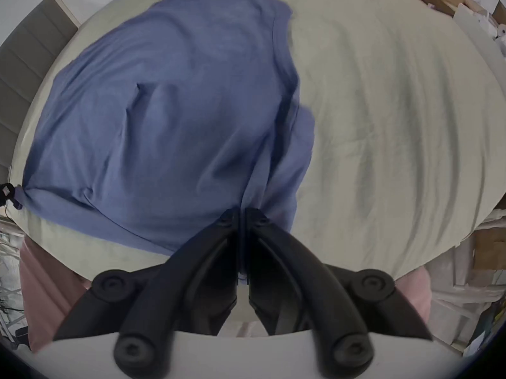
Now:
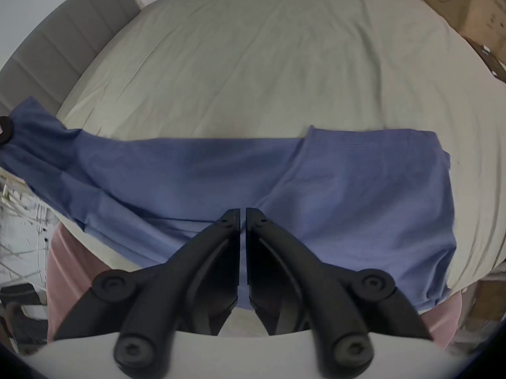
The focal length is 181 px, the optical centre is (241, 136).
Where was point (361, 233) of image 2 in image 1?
[193, 190]
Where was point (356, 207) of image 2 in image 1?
[187, 162]
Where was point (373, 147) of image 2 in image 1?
[212, 97]
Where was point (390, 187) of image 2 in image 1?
[229, 135]
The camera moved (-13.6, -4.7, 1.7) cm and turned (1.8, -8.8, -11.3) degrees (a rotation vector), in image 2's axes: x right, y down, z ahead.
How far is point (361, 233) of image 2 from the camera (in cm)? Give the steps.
Match in image 1: (193, 190)
Lens distortion: too large to triangulate
Estimated depth ≈ 12.7 cm
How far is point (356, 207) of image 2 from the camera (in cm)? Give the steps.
Match in image 1: (187, 162)
Lens distortion: too large to triangulate
Estimated depth ≈ 14.1 cm
